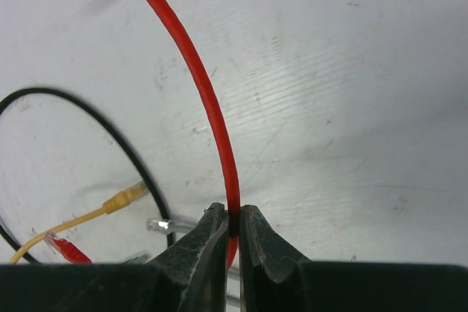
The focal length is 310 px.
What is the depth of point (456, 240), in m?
0.209
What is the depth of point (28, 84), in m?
0.308
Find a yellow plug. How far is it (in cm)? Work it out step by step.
Location: (132, 194)
Opposite edges: (103, 209), (146, 187)
Size in the image = √((146 − 103)² + (209 − 187)²) = 48 px
True size ≈ 4.4 cm
Distance from the camera = focal length × true size ÷ size in the image = 310 × 4.4 ÷ 48 = 28.4 cm
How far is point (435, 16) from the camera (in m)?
0.179
